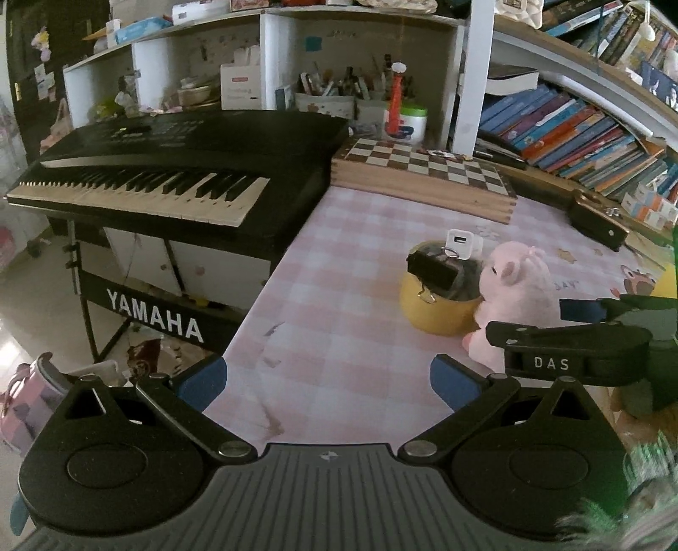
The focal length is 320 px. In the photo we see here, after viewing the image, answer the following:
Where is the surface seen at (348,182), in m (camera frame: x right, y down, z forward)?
(0.033, -0.152, 0.464)

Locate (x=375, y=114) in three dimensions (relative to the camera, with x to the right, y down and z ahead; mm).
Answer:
(113, -390, 659)

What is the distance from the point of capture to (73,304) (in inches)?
46.29

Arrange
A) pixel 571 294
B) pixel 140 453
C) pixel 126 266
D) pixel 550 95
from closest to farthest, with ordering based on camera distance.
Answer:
pixel 140 453 → pixel 571 294 → pixel 550 95 → pixel 126 266

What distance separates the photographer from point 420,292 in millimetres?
263

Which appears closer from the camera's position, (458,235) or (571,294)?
(458,235)

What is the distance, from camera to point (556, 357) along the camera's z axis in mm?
132

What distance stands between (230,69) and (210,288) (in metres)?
0.736

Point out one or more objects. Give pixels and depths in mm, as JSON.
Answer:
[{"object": "white charger", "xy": [460, 244], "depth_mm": 271}, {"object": "black keyboard", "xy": [170, 170], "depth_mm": 497}, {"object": "pig", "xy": [517, 293], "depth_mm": 204}, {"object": "black binder clip", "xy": [432, 269], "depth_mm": 253}, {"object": "yellow cup", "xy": [441, 310], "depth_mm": 255}, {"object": "wooden chessboard", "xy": [424, 174], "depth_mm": 425}]

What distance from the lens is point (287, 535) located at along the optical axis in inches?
1.49

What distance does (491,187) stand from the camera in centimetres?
41.2

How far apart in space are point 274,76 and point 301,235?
47.3 cm

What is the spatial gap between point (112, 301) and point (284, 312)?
0.852m

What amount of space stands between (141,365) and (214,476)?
3.421 ft

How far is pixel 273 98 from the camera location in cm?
62.9

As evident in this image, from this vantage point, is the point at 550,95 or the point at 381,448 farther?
the point at 550,95

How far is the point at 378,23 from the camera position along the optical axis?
1.965 feet

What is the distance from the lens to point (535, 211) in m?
0.476
